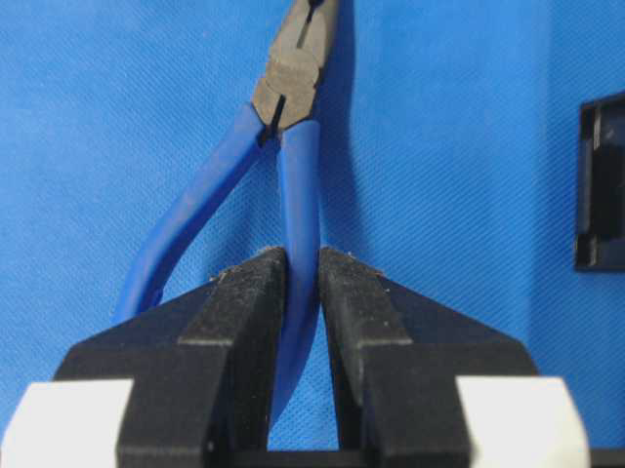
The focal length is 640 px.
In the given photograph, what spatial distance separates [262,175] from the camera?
0.17 m
